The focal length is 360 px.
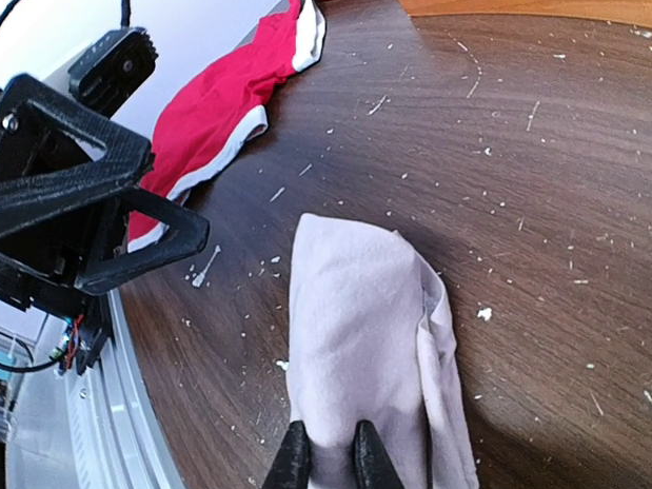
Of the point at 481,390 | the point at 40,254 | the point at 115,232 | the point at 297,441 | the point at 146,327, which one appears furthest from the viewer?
the point at 146,327

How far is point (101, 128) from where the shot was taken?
100 millimetres

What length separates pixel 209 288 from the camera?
0.695ft

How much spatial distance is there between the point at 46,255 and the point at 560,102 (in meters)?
0.243

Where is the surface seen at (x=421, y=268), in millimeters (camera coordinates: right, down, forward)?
(32, 8, 115)

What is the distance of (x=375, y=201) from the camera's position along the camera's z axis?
0.161 metres

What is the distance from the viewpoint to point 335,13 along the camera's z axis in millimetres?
318

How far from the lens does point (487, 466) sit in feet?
0.277

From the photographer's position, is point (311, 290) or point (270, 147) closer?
point (311, 290)

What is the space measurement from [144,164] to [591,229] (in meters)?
0.144

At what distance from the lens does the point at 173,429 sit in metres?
0.174

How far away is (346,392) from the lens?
0.085 metres

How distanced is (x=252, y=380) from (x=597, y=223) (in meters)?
0.154

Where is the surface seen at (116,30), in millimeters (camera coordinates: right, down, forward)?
(-117, -119, 151)

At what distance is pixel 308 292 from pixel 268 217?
117mm

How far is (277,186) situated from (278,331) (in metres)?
0.095

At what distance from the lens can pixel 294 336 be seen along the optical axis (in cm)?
9.5

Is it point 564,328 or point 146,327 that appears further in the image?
point 146,327

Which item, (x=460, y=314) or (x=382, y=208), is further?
(x=382, y=208)

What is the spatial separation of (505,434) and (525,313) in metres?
0.038

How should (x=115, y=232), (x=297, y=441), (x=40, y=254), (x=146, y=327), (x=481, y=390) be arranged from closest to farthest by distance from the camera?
(x=297, y=441) → (x=481, y=390) → (x=40, y=254) → (x=115, y=232) → (x=146, y=327)

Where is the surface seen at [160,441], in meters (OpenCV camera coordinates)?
(-0.098, 0.117, 0.175)

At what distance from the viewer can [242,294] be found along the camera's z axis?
188 mm
